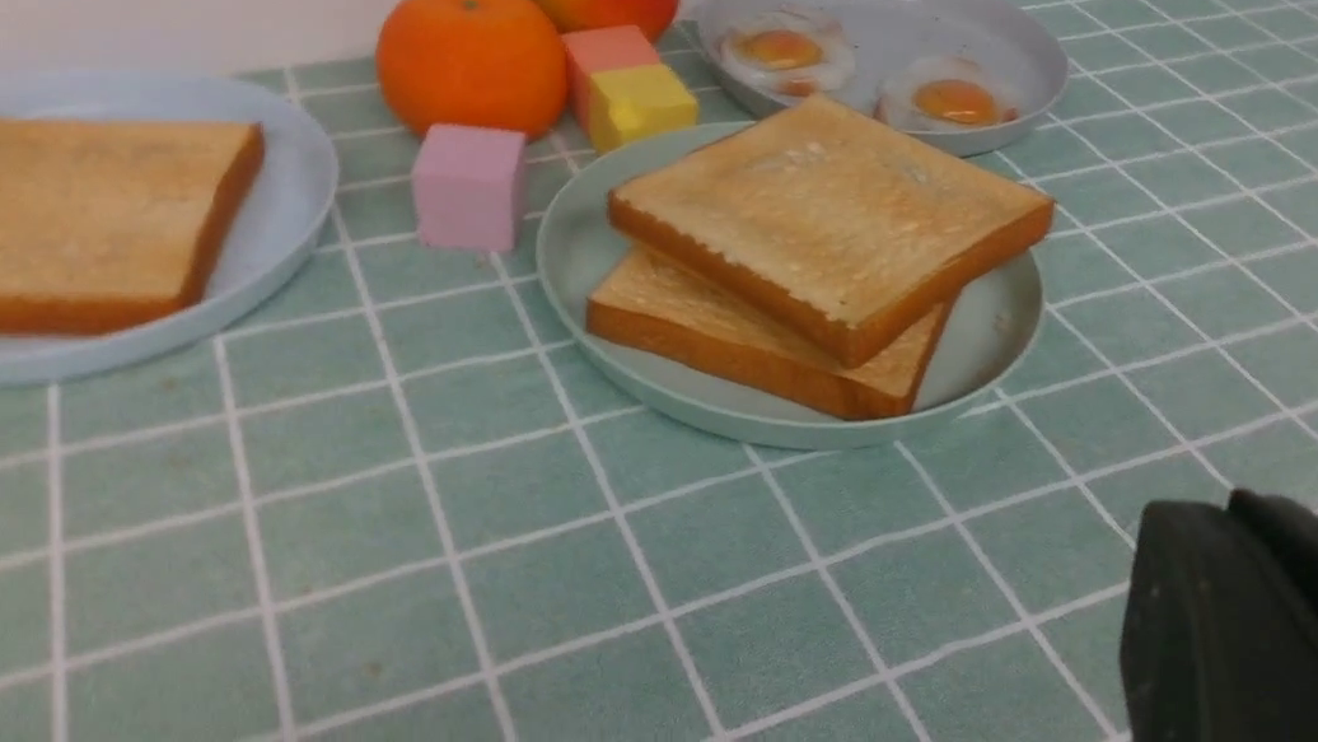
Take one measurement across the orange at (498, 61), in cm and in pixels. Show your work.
Real span ~ 7.8 cm
Edges: (375, 58), (566, 63)
Span in the image = sqrt((566 - 375)**2 + (63 - 58)**2) = 191 px
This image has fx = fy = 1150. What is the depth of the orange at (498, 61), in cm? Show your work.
Distance from the camera = focal length * real span / span in the image = 1150 * 7.8 / 191 = 47.0 cm
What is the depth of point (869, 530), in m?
0.362
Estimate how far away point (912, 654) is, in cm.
32.5
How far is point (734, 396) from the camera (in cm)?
39.3
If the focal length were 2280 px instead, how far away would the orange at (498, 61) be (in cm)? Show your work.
Distance from the camera = focal length * real span / span in the image = 2280 * 7.8 / 191 = 93.1 cm
